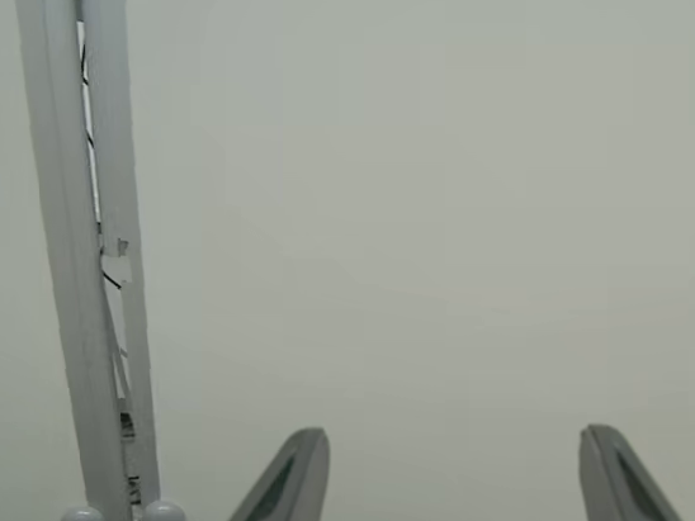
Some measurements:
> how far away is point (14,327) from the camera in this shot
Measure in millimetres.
576 millimetres
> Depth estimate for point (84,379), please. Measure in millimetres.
594 millimetres
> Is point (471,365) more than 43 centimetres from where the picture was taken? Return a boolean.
true
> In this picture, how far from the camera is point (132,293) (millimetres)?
584 millimetres
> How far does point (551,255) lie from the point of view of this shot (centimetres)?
58.2 centimetres
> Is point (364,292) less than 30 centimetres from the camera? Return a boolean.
false
